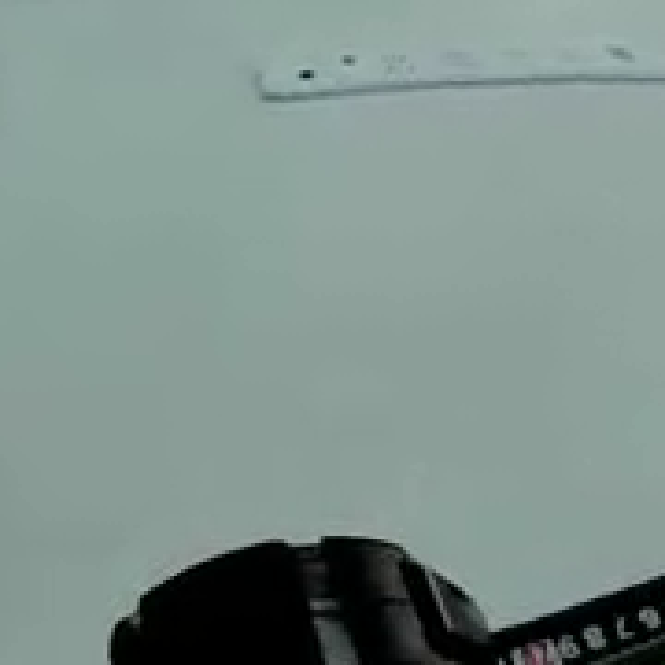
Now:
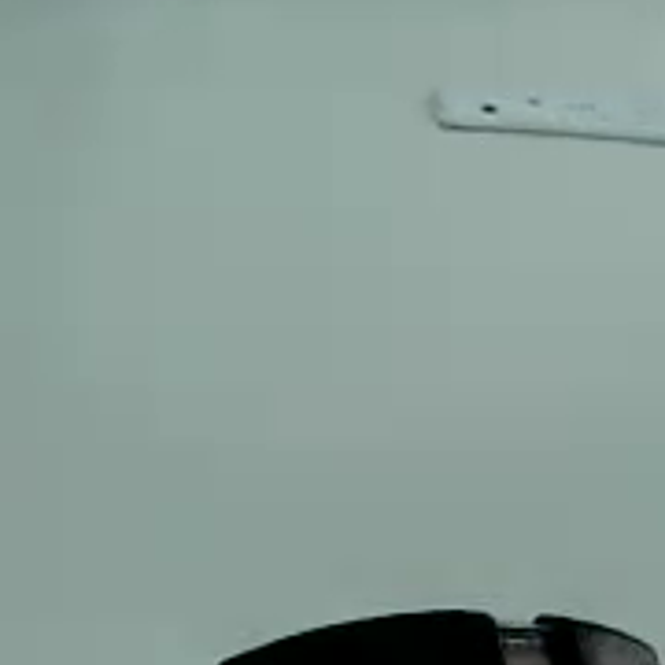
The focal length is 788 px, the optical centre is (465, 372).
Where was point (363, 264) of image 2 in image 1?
[215, 252]
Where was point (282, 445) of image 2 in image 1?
[172, 430]
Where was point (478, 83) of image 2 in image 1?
[298, 46]
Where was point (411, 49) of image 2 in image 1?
[239, 15]
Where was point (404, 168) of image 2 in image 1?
[241, 148]
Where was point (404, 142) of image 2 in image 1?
[239, 120]
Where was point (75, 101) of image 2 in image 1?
out of view
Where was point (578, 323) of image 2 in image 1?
[402, 281]
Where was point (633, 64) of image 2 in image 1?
out of view
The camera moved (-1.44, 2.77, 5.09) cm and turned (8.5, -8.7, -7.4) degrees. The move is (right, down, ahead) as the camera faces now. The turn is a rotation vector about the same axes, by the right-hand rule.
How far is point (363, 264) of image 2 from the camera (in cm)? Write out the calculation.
Match in image 1: (215, 252)
Lens distortion: too large to triangulate
Depth by eye ≈ 28.8 cm
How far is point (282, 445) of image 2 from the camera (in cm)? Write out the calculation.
Match in image 1: (172, 430)
Lens distortion: too large to triangulate
Depth by eye ≈ 21.6 cm
